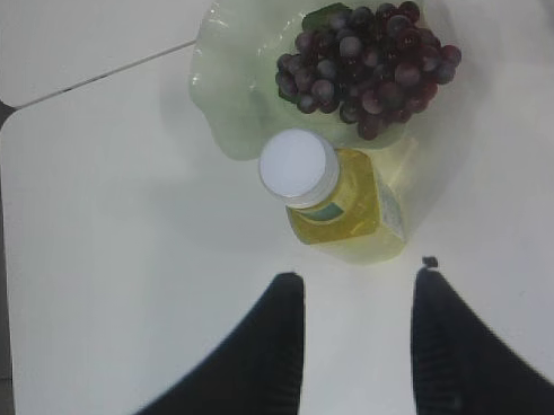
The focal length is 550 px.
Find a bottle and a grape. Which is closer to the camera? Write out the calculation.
Bottle: pixel (342, 210), depth: about 33.1 cm
Grape: pixel (407, 74), depth: about 40.2 cm
Comparison: 33.1 < 40.2
Answer: bottle
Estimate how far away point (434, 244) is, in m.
0.461
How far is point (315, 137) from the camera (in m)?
0.290
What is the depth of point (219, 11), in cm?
51.9
